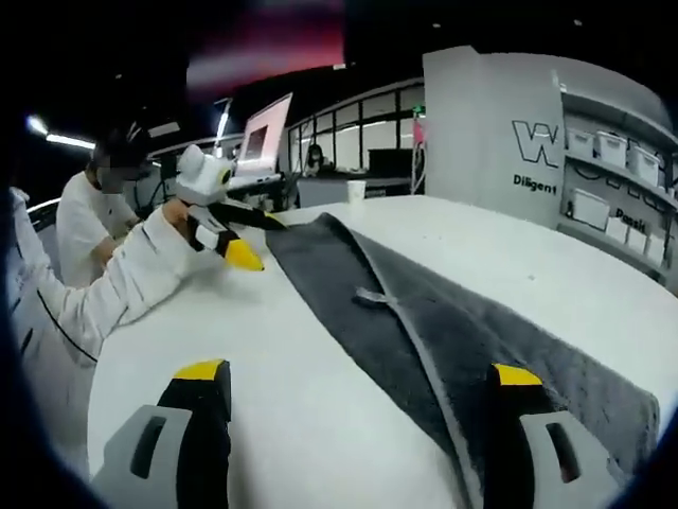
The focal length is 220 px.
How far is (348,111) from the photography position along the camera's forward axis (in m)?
4.172

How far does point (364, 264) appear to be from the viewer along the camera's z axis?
31.4 cm

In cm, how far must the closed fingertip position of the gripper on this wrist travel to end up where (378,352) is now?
5.1

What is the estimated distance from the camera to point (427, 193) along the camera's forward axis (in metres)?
2.714

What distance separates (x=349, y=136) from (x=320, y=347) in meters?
5.142

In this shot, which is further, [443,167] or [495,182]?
[443,167]

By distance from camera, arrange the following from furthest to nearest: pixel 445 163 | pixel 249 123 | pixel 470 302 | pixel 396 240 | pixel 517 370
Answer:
pixel 445 163, pixel 249 123, pixel 396 240, pixel 470 302, pixel 517 370

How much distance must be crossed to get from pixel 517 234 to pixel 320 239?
538 mm

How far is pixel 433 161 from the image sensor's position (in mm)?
2475

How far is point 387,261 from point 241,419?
27.6 cm

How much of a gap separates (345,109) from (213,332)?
5.349 meters

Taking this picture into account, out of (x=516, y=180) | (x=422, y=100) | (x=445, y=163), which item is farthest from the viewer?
(x=422, y=100)

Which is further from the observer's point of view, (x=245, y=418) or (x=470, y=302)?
(x=470, y=302)

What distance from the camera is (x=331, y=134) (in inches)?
189.99

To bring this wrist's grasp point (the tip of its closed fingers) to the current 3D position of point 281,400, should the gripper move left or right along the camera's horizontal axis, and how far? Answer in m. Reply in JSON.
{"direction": "left", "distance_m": 0.063}

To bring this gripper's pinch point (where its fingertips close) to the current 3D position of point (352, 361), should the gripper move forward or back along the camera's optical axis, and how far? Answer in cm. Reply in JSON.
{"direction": "forward", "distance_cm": 4.9}

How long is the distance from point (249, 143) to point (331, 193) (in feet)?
6.522

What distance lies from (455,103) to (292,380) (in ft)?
9.833

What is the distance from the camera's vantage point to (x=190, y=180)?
0.230 metres

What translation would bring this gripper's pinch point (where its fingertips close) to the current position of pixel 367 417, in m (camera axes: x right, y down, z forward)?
(-0.001, 0.049, 0.000)

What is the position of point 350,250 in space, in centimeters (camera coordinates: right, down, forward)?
(-0.3, -2.2, 36.3)

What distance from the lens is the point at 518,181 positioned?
1.827 meters

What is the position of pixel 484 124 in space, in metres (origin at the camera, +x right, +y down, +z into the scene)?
(1.506, -1.586, 1.849)

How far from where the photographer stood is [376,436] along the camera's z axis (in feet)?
0.371

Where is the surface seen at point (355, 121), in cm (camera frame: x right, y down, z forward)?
(7.7, -306.8, 412.1)

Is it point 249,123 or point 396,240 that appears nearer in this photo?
point 396,240

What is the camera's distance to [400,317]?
19.9 cm
